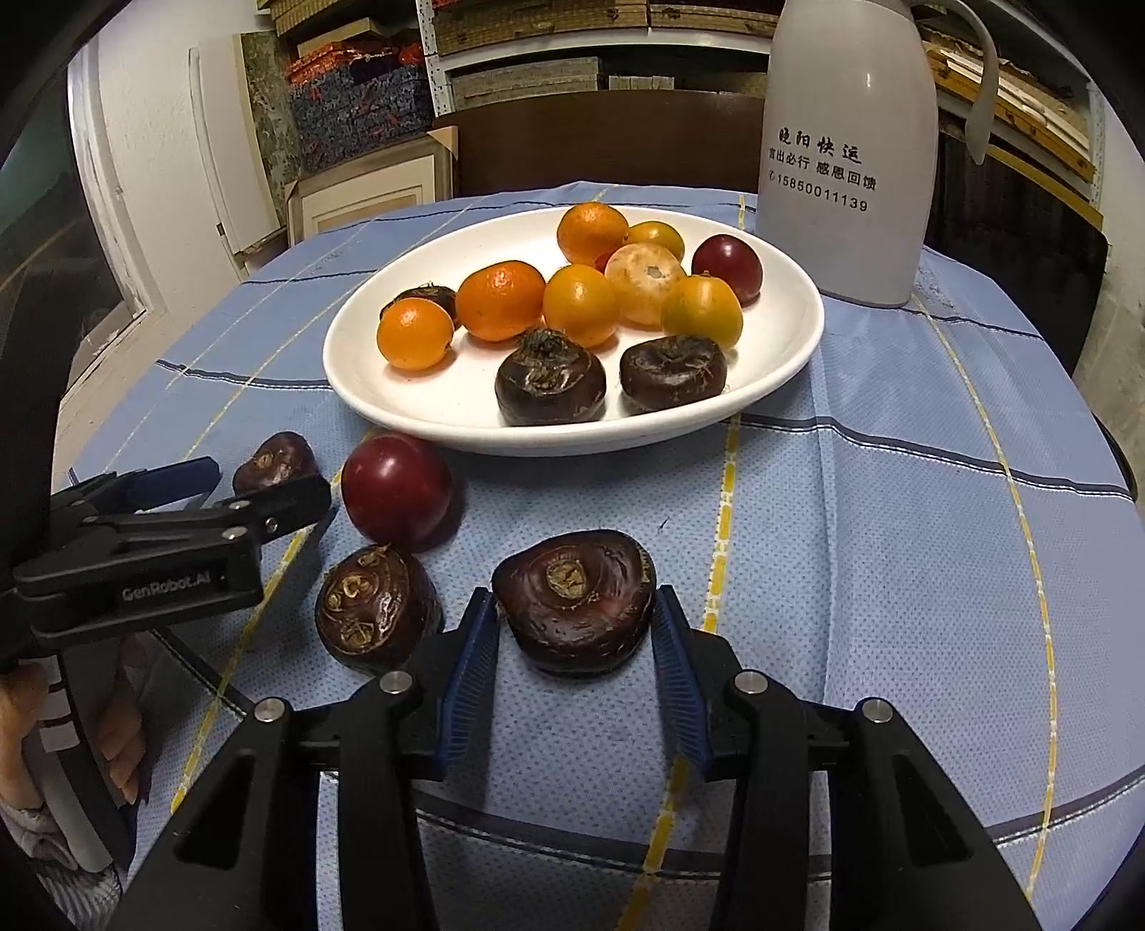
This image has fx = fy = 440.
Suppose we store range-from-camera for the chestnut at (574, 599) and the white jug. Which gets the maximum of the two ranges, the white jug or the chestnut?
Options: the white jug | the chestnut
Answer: the white jug
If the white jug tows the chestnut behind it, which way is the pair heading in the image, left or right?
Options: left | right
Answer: right
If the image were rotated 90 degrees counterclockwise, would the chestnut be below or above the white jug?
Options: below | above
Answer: below
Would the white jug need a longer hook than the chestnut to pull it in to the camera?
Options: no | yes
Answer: yes
